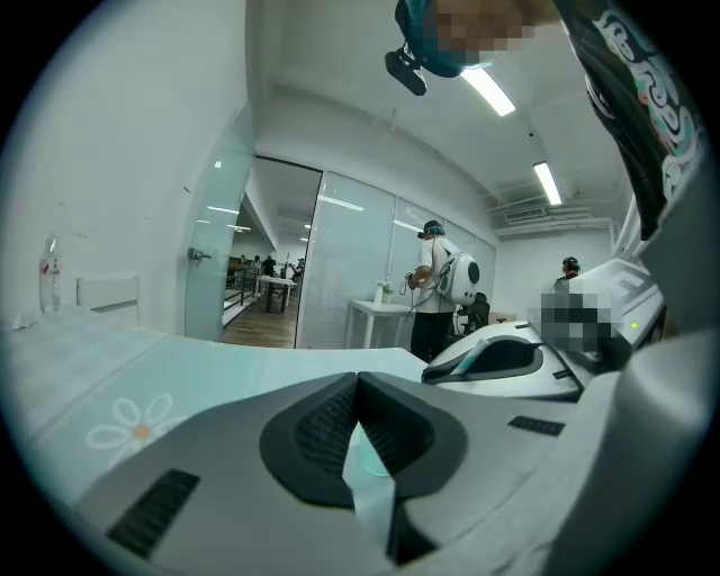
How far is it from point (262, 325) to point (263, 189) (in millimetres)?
2323

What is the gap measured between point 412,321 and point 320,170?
8.120 feet

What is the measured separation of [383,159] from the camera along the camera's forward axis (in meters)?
2.21

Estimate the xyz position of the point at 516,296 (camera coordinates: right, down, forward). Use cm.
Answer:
(385.4, 22.8, 325.9)

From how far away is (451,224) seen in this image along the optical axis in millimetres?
2867

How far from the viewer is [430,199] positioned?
2.62 m

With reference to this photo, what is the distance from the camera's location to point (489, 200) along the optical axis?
11.085 ft

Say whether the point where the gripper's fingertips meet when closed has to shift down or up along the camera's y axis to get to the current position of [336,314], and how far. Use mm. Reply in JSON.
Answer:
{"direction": "down", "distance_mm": 292}

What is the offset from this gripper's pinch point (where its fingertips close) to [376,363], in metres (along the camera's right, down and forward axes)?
(0.041, 0.167, 0.349)

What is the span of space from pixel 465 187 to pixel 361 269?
10.180 feet

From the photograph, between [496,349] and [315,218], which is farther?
[315,218]

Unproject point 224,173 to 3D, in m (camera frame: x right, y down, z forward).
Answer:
(-1.145, -0.967, 1.055)

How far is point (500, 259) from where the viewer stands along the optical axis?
3.67 m

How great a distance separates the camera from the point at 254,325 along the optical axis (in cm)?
265.2

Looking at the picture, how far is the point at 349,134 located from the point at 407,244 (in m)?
1.87

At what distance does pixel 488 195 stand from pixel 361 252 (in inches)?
138.90

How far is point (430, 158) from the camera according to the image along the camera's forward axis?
2.57 m

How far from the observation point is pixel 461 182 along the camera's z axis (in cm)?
296.3

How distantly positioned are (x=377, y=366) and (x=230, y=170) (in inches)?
74.02

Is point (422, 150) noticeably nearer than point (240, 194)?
No

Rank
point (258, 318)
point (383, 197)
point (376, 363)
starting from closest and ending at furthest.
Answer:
point (376, 363)
point (383, 197)
point (258, 318)

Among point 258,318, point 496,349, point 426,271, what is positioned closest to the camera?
point 496,349

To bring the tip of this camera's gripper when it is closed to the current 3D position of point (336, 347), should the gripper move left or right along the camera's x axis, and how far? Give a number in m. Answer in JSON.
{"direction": "left", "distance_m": 0.298}

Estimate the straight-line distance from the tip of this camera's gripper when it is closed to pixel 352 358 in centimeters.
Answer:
39.5

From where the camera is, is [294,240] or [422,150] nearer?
[422,150]

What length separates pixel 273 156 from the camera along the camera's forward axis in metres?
1.63

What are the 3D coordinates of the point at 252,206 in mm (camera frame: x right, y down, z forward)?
(-1807, -1374, 2446)
